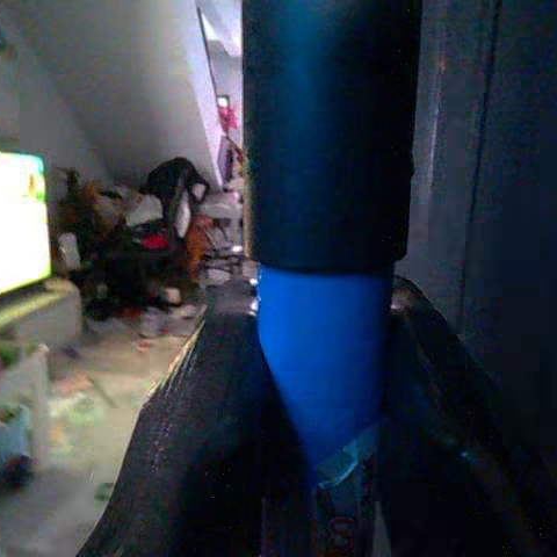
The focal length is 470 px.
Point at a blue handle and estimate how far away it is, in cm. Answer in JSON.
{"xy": [324, 373], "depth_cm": 6.6}
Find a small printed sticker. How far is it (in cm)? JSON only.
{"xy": [344, 511], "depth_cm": 7.3}
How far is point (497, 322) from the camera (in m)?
0.631
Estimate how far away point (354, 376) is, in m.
0.067
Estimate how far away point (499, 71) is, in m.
0.593
